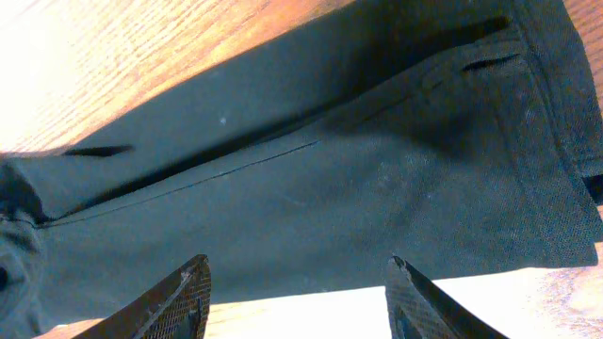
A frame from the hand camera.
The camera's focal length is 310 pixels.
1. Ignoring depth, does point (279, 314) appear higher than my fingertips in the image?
no
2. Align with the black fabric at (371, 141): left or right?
right
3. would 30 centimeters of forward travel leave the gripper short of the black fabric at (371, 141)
no
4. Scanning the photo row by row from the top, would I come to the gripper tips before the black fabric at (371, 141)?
no
